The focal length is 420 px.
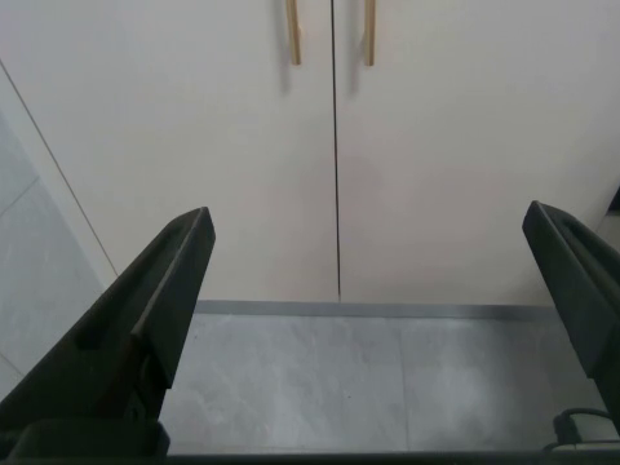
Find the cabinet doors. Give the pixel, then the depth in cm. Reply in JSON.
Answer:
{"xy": [335, 116], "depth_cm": 48.6}

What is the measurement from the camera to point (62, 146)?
0.536 metres

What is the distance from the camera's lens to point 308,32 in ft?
1.397

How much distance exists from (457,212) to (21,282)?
1.932 feet

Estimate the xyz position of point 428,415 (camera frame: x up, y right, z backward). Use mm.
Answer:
(-299, 194, -660)

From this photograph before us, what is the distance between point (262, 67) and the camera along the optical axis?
17.85 inches

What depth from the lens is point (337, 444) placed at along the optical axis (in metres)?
0.646

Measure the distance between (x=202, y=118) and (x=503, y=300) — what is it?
553mm

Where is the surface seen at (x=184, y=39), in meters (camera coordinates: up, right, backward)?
(0.199, -0.128, -0.439)

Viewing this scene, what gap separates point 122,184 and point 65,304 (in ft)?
0.716

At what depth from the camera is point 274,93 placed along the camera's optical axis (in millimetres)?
472

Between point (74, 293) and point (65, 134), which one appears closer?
point (65, 134)

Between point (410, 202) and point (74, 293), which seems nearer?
point (410, 202)

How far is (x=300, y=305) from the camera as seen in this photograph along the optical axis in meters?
0.778

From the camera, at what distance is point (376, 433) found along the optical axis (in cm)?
64.9

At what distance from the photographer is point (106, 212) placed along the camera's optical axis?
0.601 m

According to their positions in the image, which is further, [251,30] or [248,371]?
[248,371]

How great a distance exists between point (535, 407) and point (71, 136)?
2.593 ft
